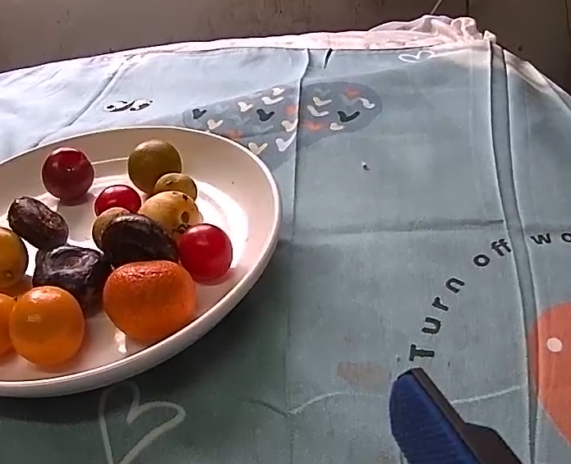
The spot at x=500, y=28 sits 106.8 centimetres from the camera.
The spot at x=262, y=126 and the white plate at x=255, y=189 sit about 9.8 centimetres from each other.
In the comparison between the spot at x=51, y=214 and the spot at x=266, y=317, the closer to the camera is the spot at x=266, y=317.
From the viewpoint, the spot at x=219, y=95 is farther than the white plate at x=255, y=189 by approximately 17.9 centimetres.
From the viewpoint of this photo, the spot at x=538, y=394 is 19.9 centimetres away.
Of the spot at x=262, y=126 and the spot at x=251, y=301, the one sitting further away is the spot at x=262, y=126.
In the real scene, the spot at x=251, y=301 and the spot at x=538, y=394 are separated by 15.5 centimetres, point to point.
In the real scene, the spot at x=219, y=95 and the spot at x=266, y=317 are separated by 30.5 centimetres, point to point.
